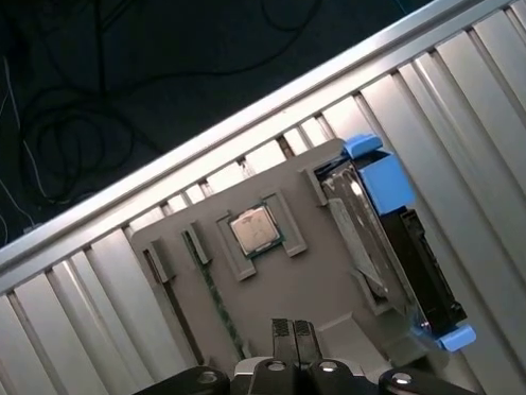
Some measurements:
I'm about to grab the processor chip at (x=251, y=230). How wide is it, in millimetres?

33 millimetres

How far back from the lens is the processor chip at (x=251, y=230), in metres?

0.351 metres

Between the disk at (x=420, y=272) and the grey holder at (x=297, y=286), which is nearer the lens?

The disk

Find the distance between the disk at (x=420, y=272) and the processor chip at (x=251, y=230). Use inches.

6.5 inches

